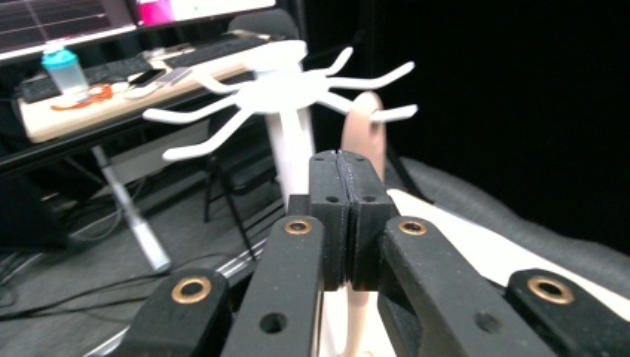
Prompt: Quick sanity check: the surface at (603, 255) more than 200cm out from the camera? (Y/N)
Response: N

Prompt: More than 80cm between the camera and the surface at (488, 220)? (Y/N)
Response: Y

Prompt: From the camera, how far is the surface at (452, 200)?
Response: 153.2cm

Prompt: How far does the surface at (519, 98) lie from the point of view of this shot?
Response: 115.6cm

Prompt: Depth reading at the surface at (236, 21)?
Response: 176.6cm

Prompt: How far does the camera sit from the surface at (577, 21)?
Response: 94.1cm

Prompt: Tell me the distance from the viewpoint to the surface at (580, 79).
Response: 99.5cm

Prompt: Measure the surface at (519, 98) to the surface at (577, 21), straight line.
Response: 27.9cm

